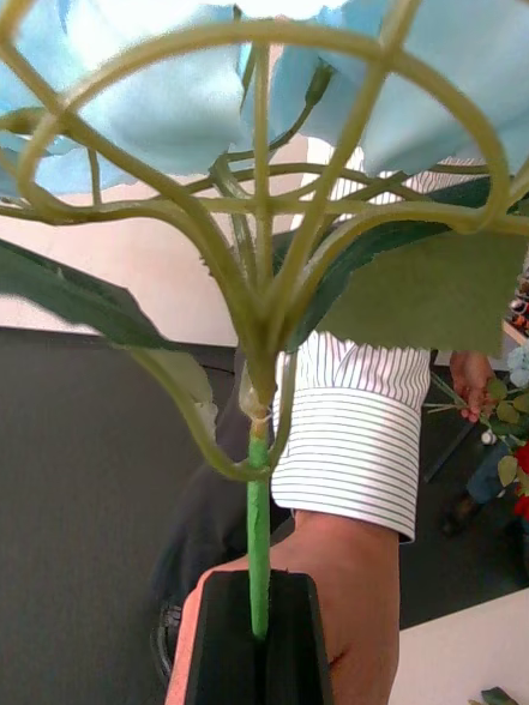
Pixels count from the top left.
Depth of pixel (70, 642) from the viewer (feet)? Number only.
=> 3.5
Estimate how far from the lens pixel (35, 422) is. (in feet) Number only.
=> 5.1
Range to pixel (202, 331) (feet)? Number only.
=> 7.6
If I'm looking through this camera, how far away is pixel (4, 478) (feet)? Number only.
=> 4.4
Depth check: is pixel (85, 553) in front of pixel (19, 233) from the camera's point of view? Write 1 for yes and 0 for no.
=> 1
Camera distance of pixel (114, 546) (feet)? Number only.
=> 4.3
